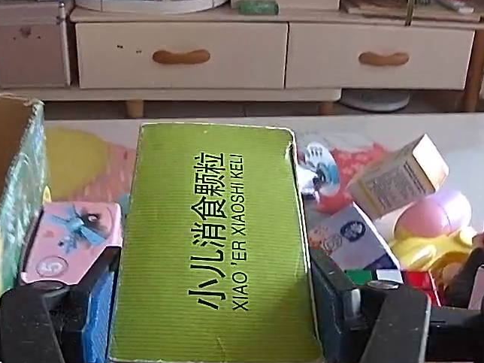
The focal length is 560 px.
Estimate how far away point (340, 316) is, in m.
0.10
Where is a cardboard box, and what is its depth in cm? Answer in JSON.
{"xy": [213, 331], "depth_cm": 11.0}
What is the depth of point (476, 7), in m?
1.41
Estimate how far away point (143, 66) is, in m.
1.37
